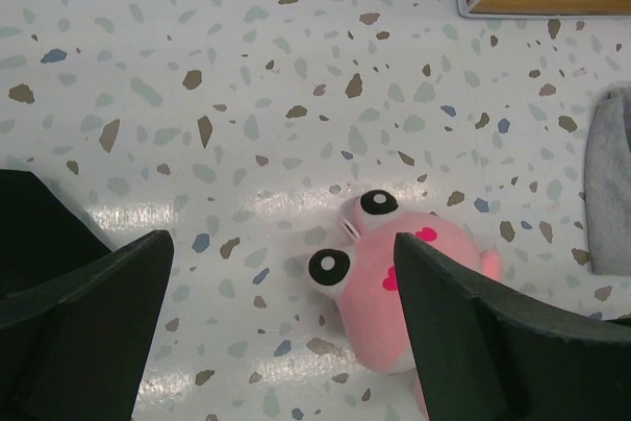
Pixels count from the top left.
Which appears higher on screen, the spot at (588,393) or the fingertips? the fingertips
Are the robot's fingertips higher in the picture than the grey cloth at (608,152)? no
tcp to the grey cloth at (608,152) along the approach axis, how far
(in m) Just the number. 0.189
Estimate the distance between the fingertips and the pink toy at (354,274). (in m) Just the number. 0.133
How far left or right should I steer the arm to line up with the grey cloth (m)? right 0.301
